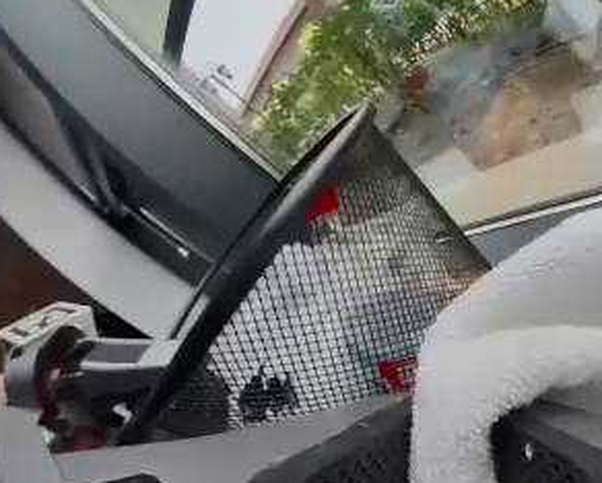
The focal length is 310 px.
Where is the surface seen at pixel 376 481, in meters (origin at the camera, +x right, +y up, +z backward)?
(0.015, -0.069, -0.077)

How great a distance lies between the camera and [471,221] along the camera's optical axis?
30.9cm

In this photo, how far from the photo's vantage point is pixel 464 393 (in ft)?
0.250

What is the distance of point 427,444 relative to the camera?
0.081 metres

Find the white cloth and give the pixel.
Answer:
(530, 337)

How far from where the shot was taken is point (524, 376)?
0.067 m

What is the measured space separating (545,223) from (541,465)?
0.790 ft

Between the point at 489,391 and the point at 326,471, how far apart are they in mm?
49

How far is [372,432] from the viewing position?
0.079 m

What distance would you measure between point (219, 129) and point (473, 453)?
46.3 centimetres

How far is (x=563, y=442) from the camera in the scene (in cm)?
4.9

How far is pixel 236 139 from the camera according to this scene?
0.453 m

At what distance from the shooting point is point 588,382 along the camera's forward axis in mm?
59

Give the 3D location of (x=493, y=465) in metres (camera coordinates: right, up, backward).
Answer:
(0.054, -0.074, -0.073)

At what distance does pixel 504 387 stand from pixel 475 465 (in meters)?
0.030
